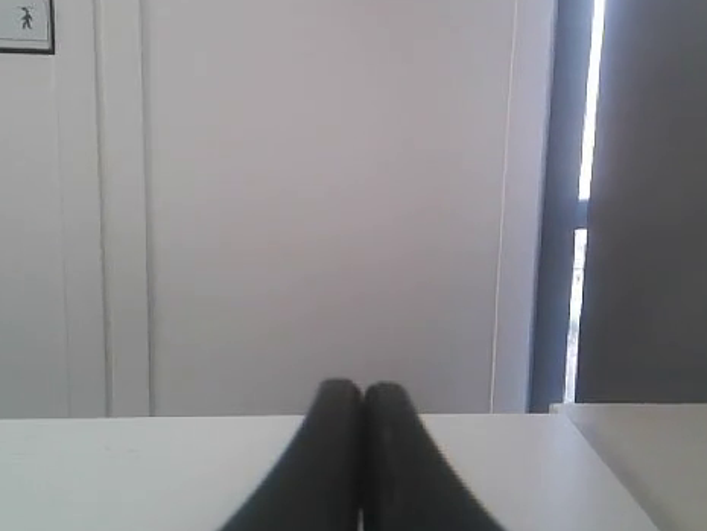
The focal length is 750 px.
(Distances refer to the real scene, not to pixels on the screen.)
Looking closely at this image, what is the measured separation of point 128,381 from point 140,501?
0.480 m

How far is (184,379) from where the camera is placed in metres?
1.054

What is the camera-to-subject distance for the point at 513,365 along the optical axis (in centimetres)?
102.9

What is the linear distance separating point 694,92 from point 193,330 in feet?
2.386

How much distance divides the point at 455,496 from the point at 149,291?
3.265ft

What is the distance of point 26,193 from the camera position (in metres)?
1.016

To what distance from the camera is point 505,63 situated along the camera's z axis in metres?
0.968

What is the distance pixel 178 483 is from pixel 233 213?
0.457 metres

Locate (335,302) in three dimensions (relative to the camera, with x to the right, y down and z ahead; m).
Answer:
(-0.025, 0.050, 1.029)

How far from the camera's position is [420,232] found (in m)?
1.010

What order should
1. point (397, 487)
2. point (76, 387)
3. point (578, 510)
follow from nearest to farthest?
point (397, 487), point (578, 510), point (76, 387)

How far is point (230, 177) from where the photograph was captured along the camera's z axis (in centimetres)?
100.4

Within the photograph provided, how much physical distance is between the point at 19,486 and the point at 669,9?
2.896 feet

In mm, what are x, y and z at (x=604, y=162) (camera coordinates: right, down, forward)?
(324, -134, 964)

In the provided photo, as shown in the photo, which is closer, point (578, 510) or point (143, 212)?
point (578, 510)

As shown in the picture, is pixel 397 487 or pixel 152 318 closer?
pixel 397 487

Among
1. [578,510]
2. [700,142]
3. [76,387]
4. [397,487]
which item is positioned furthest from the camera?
[76,387]

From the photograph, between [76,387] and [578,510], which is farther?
[76,387]

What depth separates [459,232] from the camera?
3.308 ft

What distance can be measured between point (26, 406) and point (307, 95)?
1.911 ft

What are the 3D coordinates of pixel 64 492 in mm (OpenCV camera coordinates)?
(-232, 182, 618)

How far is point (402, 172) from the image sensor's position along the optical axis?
99.8cm

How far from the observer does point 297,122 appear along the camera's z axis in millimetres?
990
